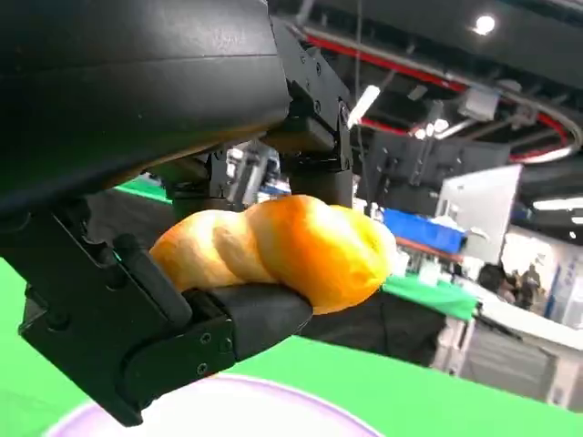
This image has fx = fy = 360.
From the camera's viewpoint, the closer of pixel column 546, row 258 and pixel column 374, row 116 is pixel column 546, row 258.
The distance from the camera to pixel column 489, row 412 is 1.2 ft.
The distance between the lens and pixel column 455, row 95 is 16.7 ft.
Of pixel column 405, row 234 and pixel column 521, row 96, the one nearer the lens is pixel column 405, row 234.
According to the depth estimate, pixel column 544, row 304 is 16.8 ft from the camera.
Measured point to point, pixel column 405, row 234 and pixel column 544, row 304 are 17.6 ft apart.
